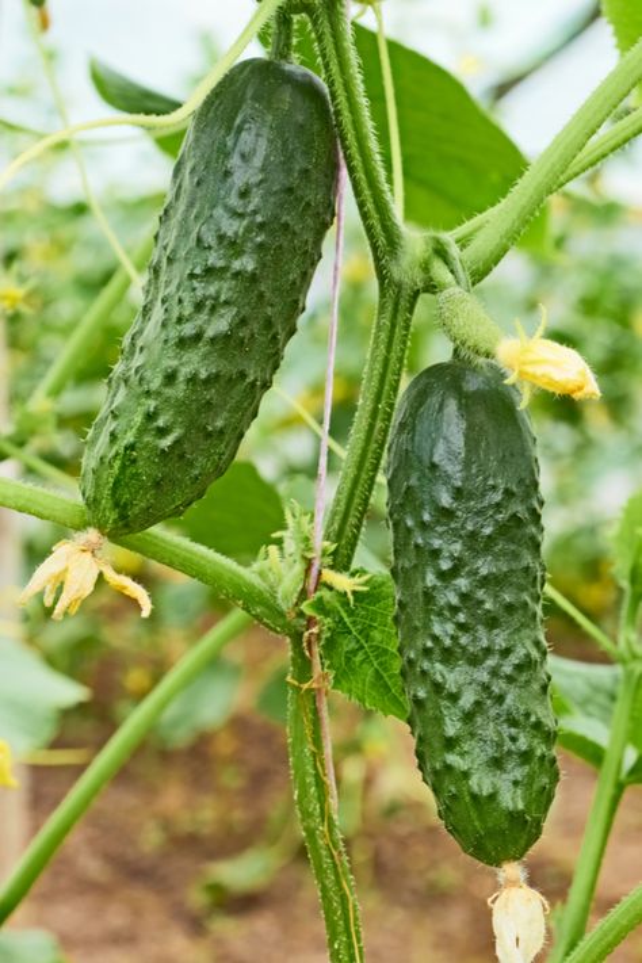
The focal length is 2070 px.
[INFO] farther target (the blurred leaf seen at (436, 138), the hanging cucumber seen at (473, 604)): the blurred leaf
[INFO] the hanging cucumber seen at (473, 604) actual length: 10.5 cm
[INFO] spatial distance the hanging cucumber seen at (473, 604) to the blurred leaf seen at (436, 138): 26.0 cm
